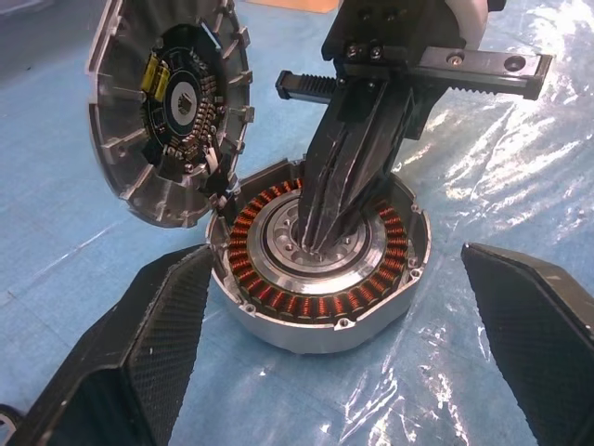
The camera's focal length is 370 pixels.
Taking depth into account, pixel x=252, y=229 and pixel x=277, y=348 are 4.9 cm apart.
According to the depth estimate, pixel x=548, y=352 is 6.8 cm from the camera.
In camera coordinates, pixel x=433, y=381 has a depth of 13.2 cm.
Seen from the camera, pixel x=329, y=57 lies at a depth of 14.7 cm.
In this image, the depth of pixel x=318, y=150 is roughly 14.7 cm.
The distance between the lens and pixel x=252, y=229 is 15.3 cm.
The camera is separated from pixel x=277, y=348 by 14.4 cm.
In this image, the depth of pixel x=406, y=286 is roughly 13.3 cm.
